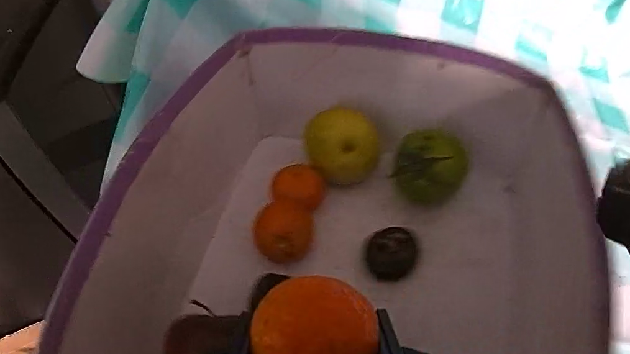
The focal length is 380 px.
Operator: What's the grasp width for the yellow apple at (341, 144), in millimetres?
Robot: Around 63 mm across.
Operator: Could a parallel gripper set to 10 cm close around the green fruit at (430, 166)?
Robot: Yes
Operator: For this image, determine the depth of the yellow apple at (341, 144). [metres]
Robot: The yellow apple at (341, 144) sits about 0.285 m away.
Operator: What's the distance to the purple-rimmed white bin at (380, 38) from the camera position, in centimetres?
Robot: The camera is 25.9 cm from the purple-rimmed white bin at (380, 38).
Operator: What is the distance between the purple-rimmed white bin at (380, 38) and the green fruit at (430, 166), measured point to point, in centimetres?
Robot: I get 10.3 cm.
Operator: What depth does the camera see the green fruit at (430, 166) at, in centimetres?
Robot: Its depth is about 26.6 cm.
